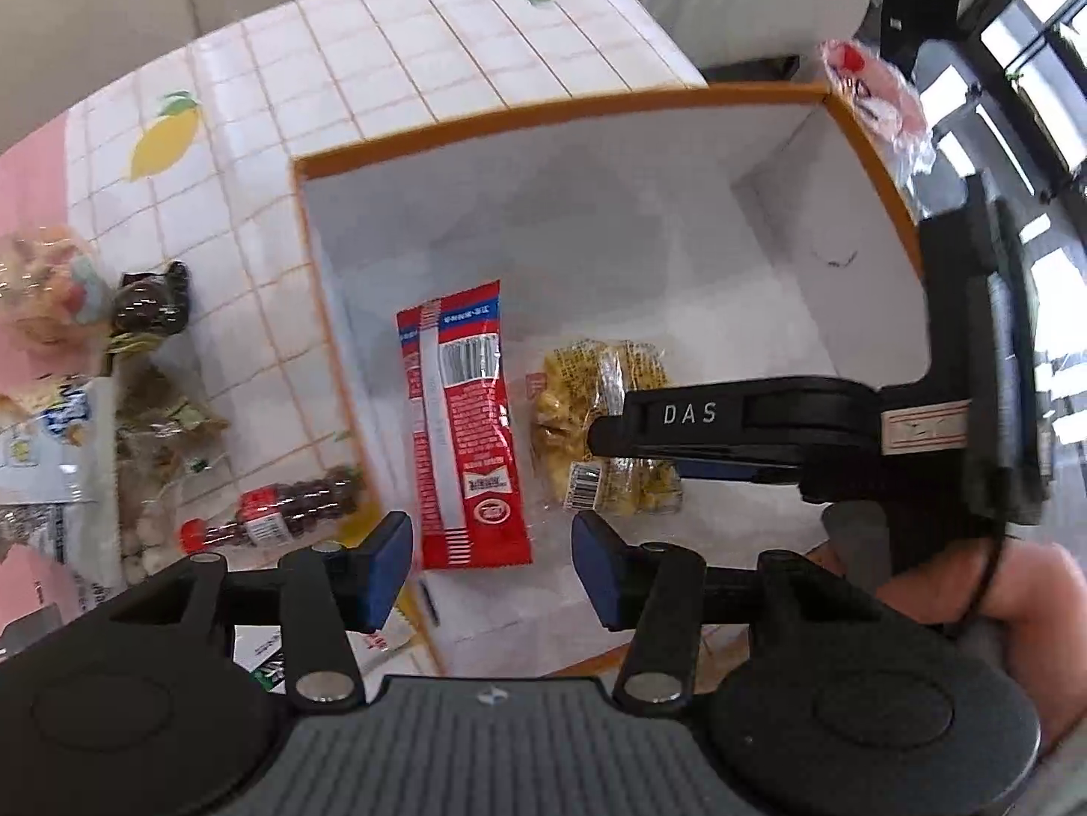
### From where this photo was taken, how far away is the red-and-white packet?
24.9 centimeters

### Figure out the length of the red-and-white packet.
12.8 centimeters

